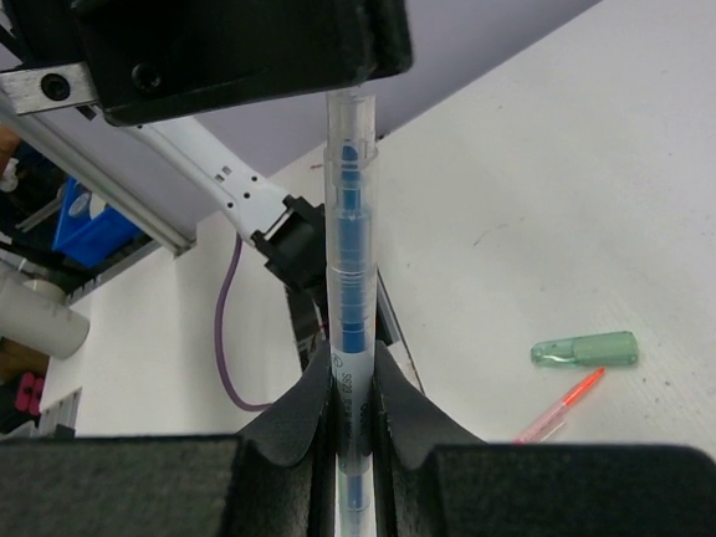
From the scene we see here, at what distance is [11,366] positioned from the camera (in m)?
2.187

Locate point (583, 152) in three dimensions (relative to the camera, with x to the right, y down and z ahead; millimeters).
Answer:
(250, -129, 539)

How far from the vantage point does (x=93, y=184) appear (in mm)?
706

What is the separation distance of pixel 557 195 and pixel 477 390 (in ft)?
0.755

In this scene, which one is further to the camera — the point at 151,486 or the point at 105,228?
the point at 105,228

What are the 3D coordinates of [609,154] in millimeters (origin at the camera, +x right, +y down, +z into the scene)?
(269, -122, 521)

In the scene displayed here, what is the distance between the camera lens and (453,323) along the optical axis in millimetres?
502

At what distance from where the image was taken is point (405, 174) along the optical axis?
662mm

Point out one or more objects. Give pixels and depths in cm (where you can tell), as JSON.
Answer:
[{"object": "orange pen", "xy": [562, 404], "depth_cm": 40.2}, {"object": "green marker", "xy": [584, 348], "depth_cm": 41.2}, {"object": "blue pen", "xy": [351, 260]}]

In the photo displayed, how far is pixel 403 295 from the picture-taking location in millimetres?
553

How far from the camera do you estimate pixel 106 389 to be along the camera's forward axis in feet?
2.363

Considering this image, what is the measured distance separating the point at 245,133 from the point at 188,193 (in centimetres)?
13.9

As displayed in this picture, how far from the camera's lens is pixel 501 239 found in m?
0.530

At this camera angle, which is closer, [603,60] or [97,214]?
[603,60]

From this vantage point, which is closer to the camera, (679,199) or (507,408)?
(507,408)

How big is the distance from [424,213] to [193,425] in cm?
38.8

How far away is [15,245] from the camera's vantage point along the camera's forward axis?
165.8 centimetres

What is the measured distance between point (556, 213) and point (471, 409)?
0.226 metres
